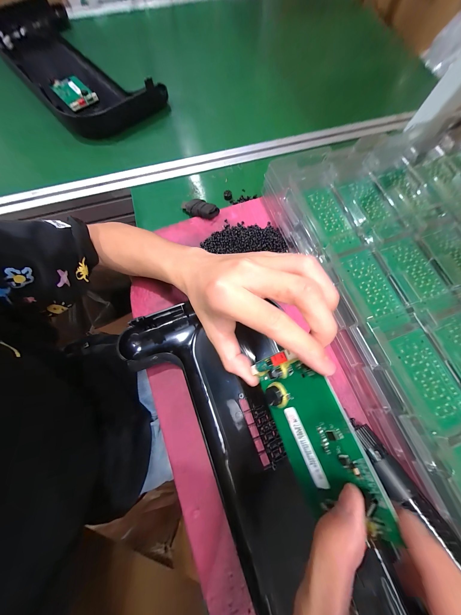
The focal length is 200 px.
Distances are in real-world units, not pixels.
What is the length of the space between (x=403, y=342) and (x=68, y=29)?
1163 mm

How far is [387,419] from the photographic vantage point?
232 mm

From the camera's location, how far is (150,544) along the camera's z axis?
439 millimetres

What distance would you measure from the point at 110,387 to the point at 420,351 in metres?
0.457

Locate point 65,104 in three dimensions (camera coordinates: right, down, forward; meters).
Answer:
(-0.366, -0.449, 0.438)

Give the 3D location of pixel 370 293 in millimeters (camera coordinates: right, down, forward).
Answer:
(179, -18, 254)

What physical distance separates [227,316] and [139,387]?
377 mm

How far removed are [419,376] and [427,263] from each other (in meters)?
0.153

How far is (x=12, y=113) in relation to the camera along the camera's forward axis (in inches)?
33.63

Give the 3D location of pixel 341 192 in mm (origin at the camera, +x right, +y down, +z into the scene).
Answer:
(165, -172, 296)

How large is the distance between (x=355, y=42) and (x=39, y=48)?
103.9 cm

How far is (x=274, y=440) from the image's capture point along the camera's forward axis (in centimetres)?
23.7

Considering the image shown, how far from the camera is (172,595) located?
0.353 metres

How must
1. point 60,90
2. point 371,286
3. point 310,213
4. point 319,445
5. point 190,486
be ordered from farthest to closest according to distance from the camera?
1. point 60,90
2. point 310,213
3. point 371,286
4. point 190,486
5. point 319,445

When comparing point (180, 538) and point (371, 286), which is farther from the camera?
point (180, 538)

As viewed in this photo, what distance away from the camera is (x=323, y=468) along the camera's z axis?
12.8 cm

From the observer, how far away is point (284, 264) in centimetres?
12.9

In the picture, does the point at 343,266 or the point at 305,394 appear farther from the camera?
the point at 343,266

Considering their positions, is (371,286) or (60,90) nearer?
(371,286)

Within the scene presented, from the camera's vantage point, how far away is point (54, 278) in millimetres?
248

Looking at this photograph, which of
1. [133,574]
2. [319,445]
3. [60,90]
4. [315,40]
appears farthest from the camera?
[315,40]

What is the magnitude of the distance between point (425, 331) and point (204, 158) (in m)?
0.453

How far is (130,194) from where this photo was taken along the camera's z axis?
38.0 cm
